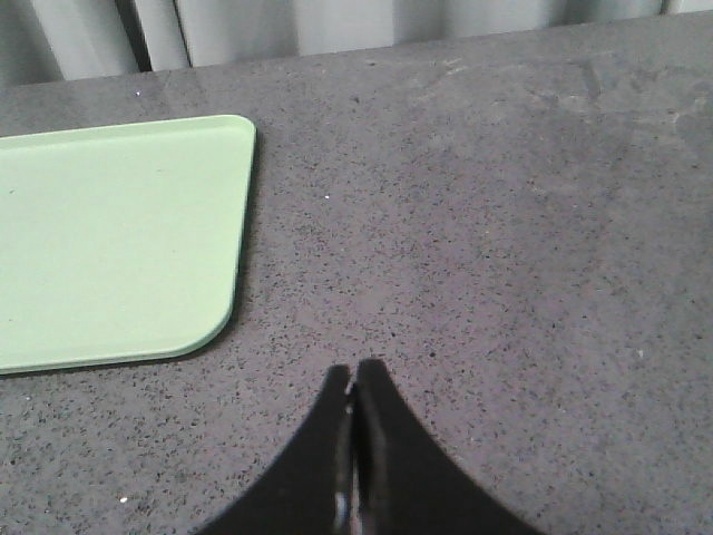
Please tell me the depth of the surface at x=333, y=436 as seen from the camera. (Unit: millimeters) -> about 83 millimeters
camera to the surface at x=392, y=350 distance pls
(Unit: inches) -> about 12.6 inches
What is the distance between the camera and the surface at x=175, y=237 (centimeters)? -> about 40.6 centimeters
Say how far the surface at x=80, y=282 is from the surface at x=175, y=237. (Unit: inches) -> about 2.7 inches
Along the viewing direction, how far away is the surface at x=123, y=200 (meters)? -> about 0.444 meters
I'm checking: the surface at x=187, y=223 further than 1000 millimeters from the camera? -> nope
